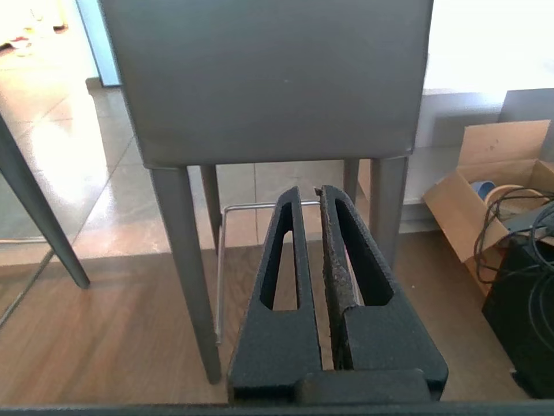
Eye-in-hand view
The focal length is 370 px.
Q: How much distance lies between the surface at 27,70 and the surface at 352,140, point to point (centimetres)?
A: approximately 331.7 centimetres
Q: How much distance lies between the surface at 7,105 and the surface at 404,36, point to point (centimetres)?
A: approximately 263.8 centimetres
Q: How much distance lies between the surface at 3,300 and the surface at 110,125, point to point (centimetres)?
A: approximately 116.9 centimetres
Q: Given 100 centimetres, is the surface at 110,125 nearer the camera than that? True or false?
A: false
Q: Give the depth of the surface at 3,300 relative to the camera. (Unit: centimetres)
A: approximately 102.9 centimetres
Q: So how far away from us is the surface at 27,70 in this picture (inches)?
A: approximately 115.1 inches
